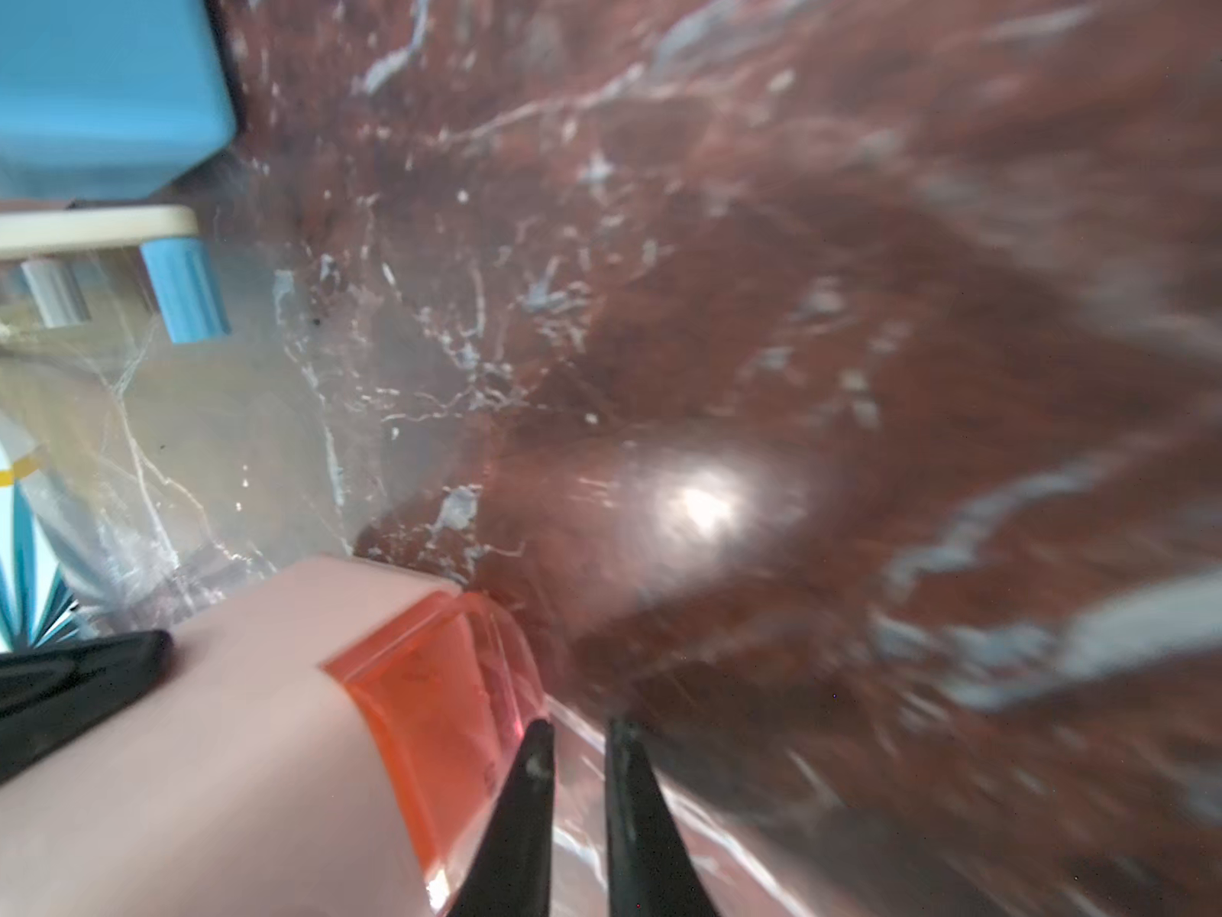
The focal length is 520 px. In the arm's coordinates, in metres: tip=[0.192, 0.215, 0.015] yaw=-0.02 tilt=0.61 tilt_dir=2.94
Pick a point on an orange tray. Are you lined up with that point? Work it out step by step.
Orange tray: pixel (443, 714)
Spot straight below the gripper: (602, 714)
Offset right in the picture ~ -0.022 m
Offset up in the picture ~ 0.004 m
Picture right, in the arm's axes = (cos(yaw), sin(yaw)) = (cos(-0.02), sin(-0.02)) = (1.000, -0.020)
Picture up, in the arm's axes = (-sin(yaw), cos(yaw)) = (0.020, 1.000)
Move = offset right * picture right + offset up * picture up = -0.022 * (1.000, -0.020) + 0.004 * (0.020, 1.000) = (-0.022, 0.004) m
Goal = tip + move = (0.192, 0.215) + (-0.022, 0.004) = (0.170, 0.219) m
Length of the move = sqrt((-0.022)**2 + 0.004**2) = 0.022 m
Lined up (within 0.02 m)? 0.022 >= 0.02, so no
